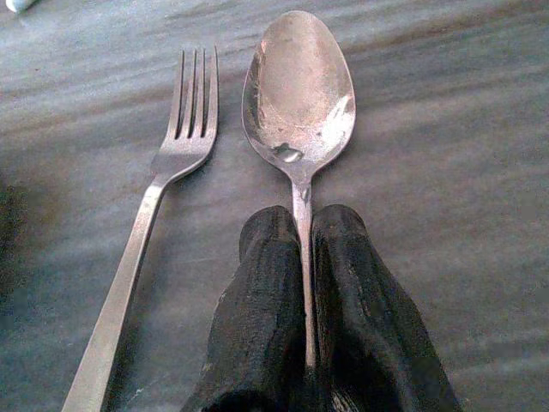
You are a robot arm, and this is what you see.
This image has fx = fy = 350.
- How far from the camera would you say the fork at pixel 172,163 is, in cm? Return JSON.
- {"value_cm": 12.2}
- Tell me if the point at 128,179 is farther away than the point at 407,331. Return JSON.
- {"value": true}
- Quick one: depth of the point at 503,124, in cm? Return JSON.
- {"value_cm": 10.6}
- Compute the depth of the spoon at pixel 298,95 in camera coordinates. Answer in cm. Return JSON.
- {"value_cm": 12.1}
